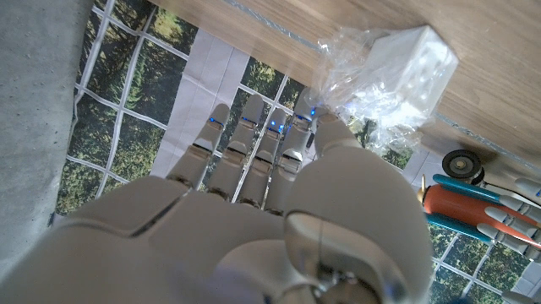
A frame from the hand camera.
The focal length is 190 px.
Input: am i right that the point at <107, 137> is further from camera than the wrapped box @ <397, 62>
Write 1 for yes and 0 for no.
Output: 1
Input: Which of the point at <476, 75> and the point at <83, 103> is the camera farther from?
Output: point at <83, 103>
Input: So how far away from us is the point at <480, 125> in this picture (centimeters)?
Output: 26.2
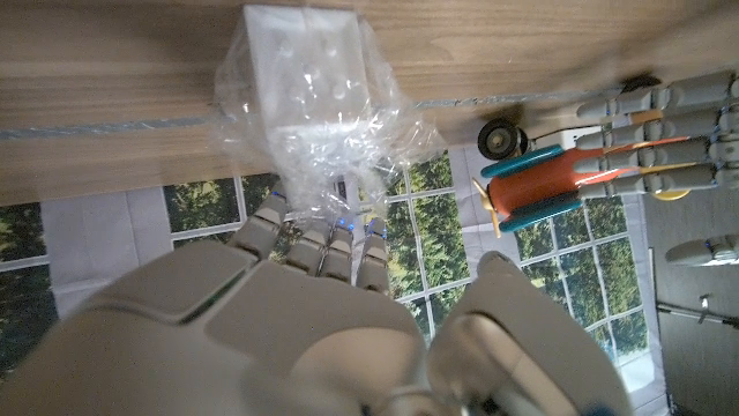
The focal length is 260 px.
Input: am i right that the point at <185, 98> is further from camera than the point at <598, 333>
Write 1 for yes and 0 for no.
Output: 0
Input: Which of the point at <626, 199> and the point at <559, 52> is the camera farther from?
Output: point at <626, 199>
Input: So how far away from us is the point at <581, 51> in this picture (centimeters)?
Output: 22.5
